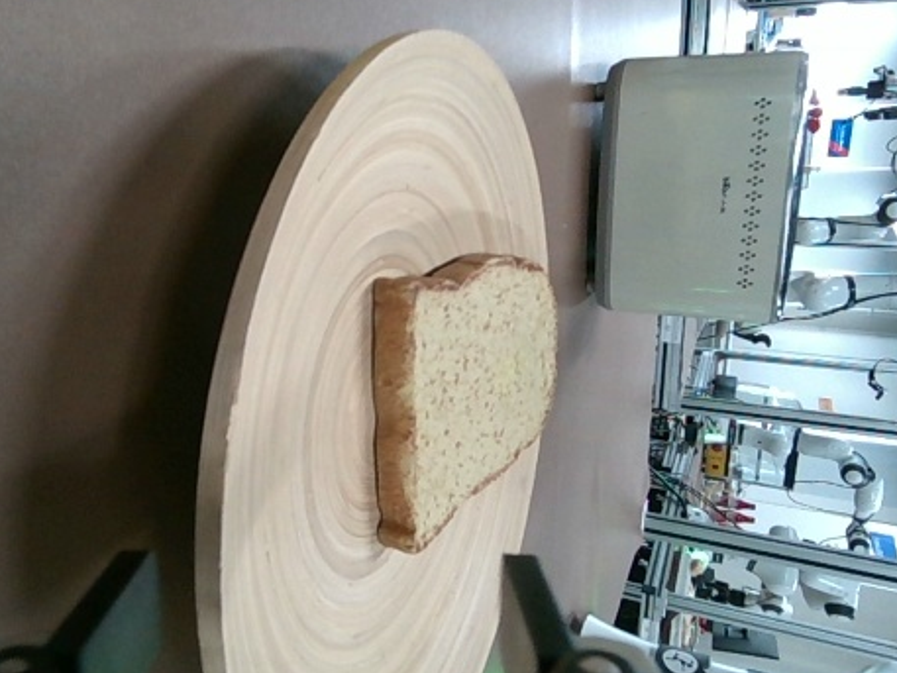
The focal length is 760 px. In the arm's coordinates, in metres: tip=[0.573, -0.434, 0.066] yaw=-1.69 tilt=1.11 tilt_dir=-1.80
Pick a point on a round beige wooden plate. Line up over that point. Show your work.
Round beige wooden plate: at (344, 644)
Spot straight below the gripper: (218, 582)
Error right in the image ≈ 0.099 m
Error up in the image ≈ -0.081 m
Image right, in the arm's axes = (cos(yaw), sin(yaw)) = (cos(-1.69), sin(-1.69)) = (-0.119, -0.993)
Image up, in the arm's axes = (-sin(yaw), cos(yaw)) = (0.993, -0.119)
Move = error right × image right + error up × image up = 0.099 × (-0.119, -0.993) + (-0.081) × (0.993, -0.119) = (-0.092, -0.089) m
New position = tip + move = (0.573, -0.434) + (-0.092, -0.089) = (0.481, -0.523) m
Length of the move = √((-0.092)² + (-0.089)²) = 0.128 m
Lined up to begin with (within 0.02 m)? 0.128 ≥ 0.02, so no
